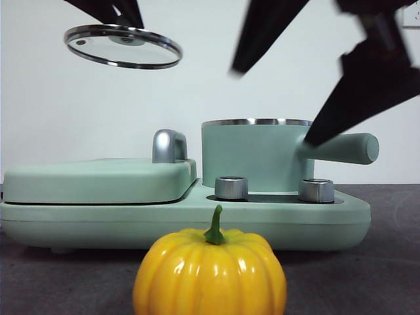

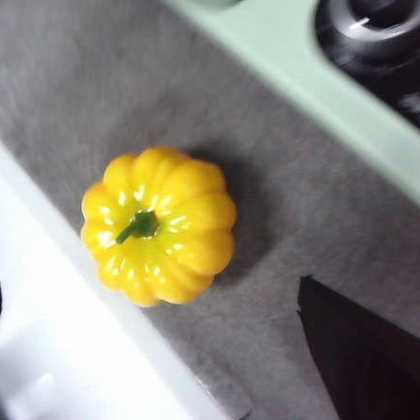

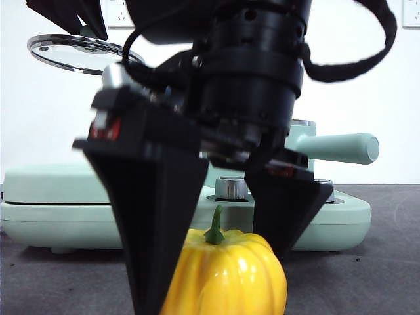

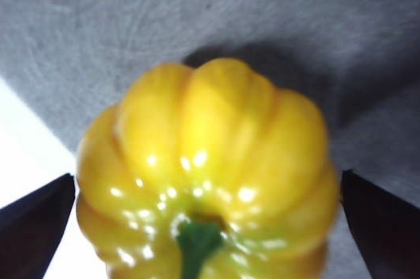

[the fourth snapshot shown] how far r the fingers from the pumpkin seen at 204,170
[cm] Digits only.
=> 3.8
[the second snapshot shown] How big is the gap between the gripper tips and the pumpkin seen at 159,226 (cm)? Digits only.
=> 8.4
